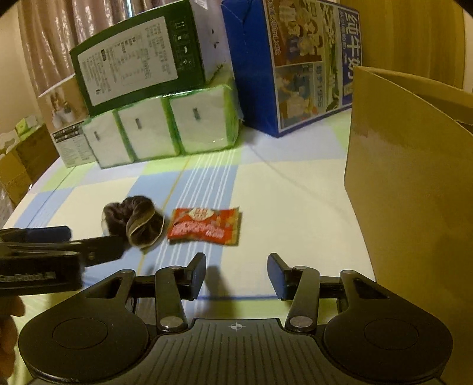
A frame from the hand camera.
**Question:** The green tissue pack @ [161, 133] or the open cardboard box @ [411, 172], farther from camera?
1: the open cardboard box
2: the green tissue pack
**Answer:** 2

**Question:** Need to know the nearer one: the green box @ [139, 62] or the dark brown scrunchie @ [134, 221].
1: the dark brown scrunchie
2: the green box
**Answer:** 1

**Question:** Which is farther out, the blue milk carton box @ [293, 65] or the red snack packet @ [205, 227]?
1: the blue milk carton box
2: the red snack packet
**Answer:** 1

